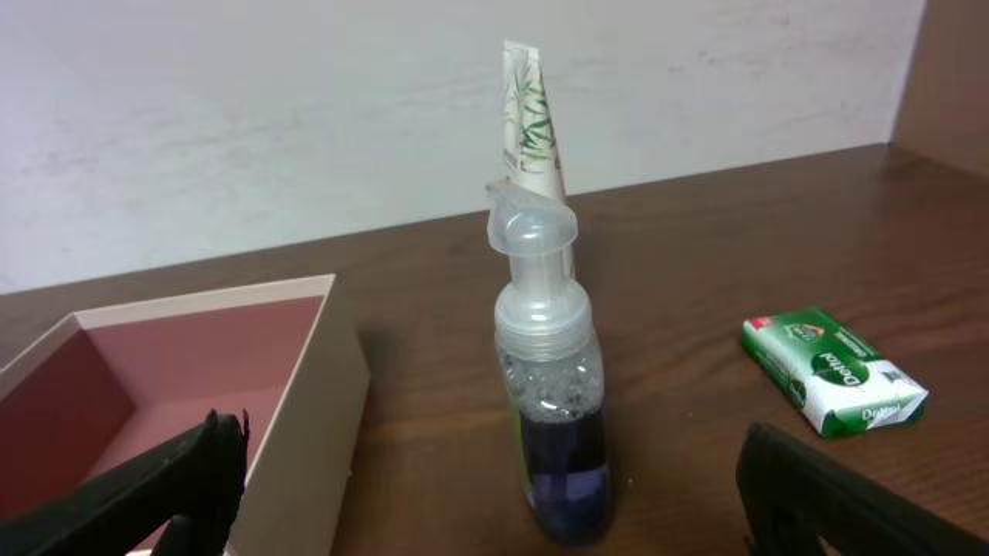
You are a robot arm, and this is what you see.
Can you see if the green soap box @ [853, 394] is left of the fingertips?
Options: No | Yes
No
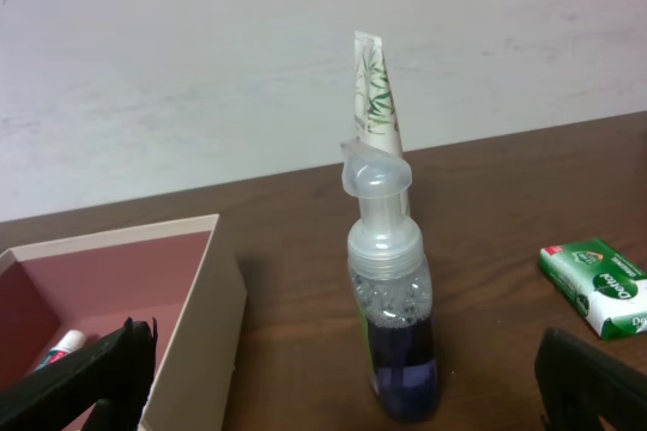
Can you see if the green soap box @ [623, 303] is left of the fingertips?
Options: Yes | No
No
